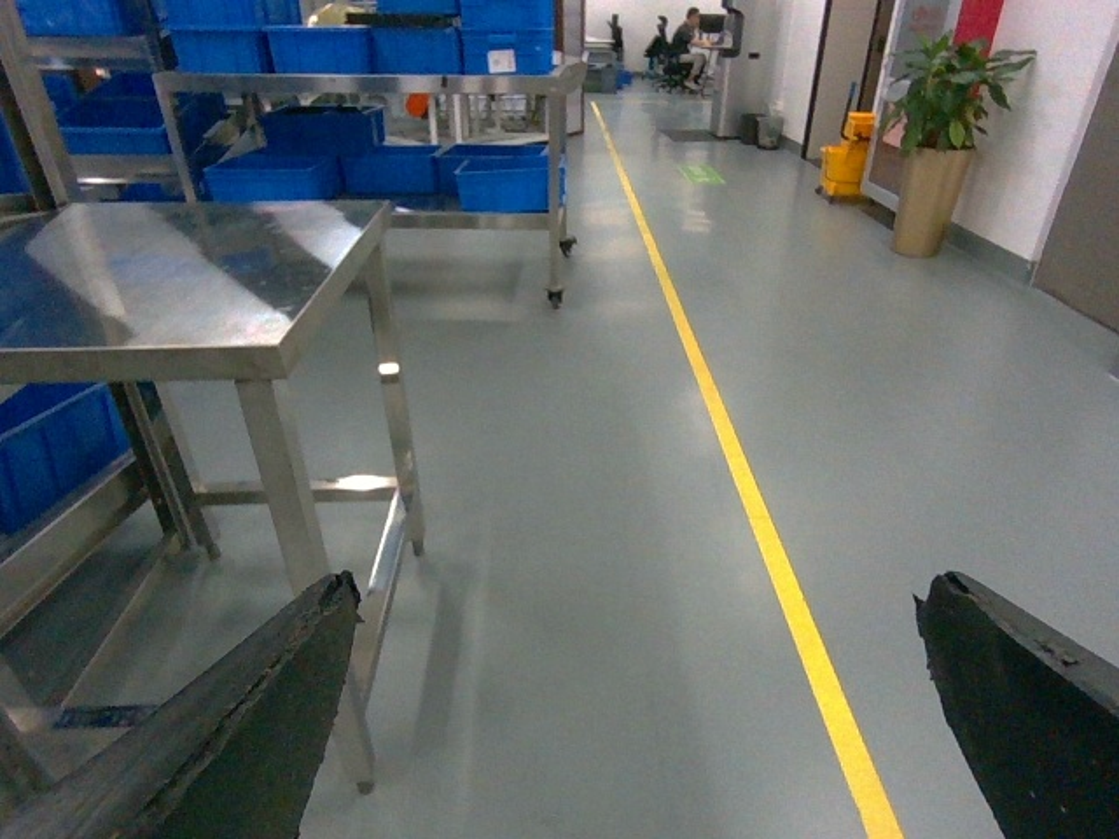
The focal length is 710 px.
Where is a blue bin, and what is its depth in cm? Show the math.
Position in the image: (352, 42)
Opposite edges: (271, 50), (373, 50)
Span in the image = 373 - 271 = 102 px
Real span ≈ 36.2 cm
Distance from the camera = focal length * real span / span in the image = 710 * 36.2 / 102 = 252.0 cm
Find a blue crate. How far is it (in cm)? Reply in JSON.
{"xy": [60, 429], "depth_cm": 133.1}
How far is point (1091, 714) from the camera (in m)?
0.073
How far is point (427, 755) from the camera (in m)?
1.169
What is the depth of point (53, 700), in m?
1.178
